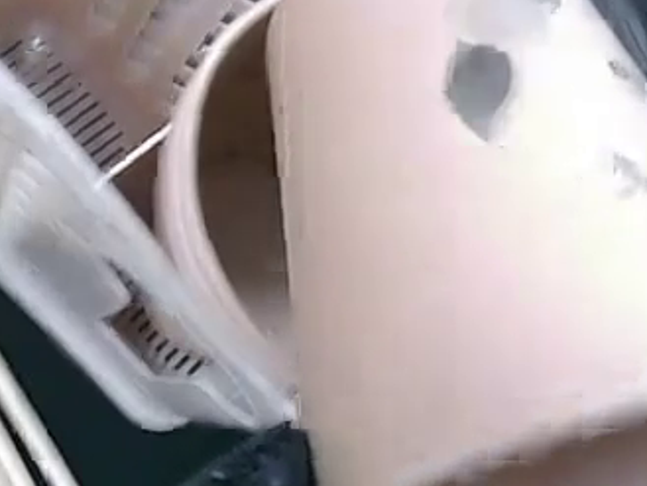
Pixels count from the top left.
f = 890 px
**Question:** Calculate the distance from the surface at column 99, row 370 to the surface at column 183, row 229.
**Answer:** About 5.0 inches.

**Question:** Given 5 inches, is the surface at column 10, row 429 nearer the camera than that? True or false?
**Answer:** False.

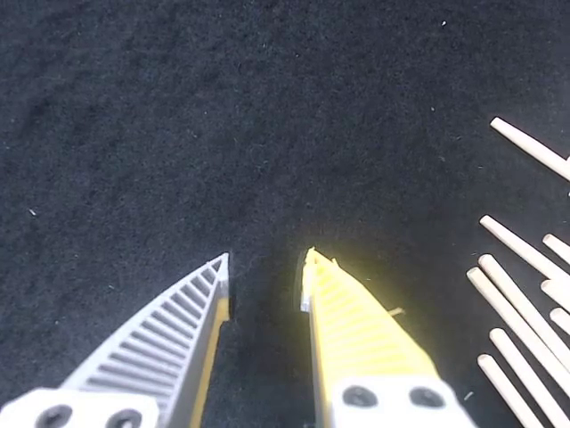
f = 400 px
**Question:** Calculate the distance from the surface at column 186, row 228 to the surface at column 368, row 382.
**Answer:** About 3.8 inches.

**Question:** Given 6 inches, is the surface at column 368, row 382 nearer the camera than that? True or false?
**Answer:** True.

